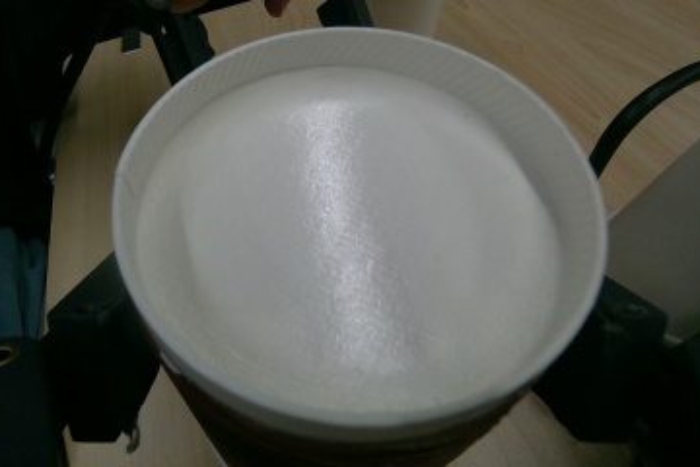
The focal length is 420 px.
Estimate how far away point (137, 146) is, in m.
0.083
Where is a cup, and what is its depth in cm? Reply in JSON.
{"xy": [362, 238], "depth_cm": 8.4}
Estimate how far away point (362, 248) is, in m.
0.083
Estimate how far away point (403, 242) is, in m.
0.083
